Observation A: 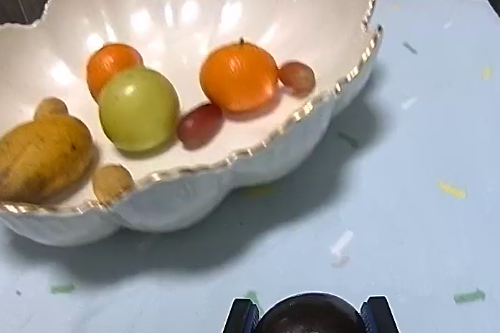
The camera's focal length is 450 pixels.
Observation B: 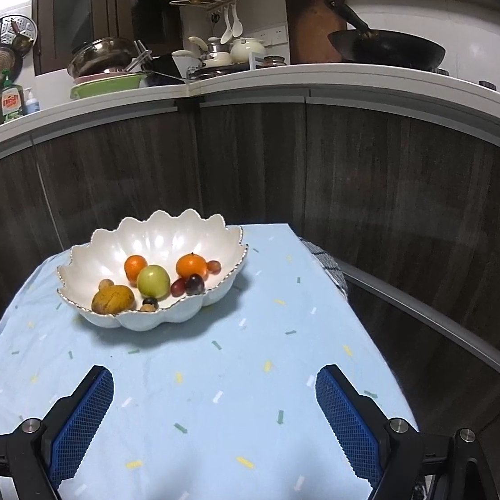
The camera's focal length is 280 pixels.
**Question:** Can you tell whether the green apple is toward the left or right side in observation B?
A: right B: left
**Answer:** B

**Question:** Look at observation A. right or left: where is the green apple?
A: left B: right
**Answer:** A

